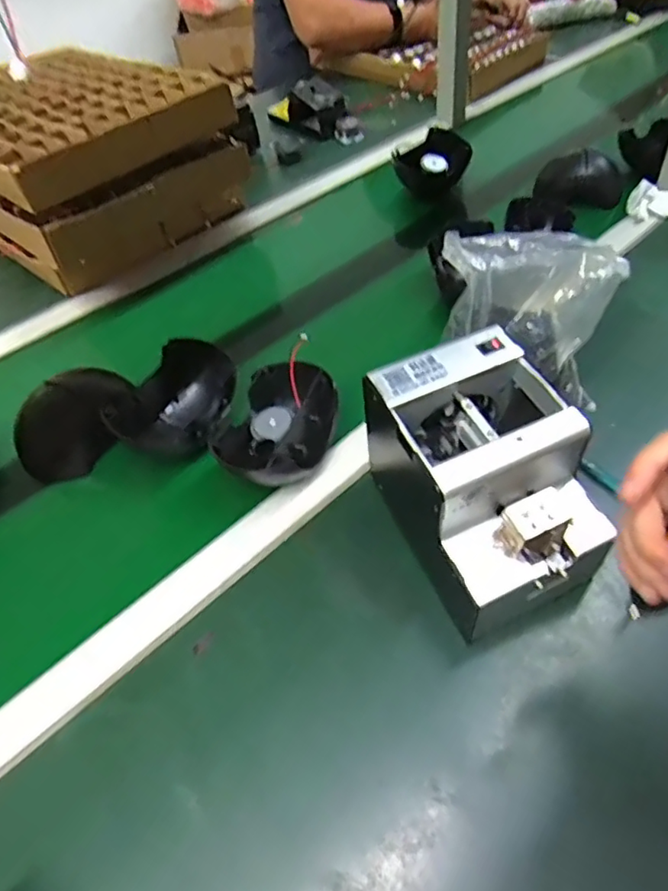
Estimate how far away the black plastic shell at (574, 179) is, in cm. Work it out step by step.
Edge pixels: (534, 184), (626, 184)
Actual size: about 14.0 cm
Size in the image = 626 - 534 = 92 px
Focal length: about 580 px
Distance = focal length * actual size / size in the image = 580 * 14.0 / 92 = 88.3 cm
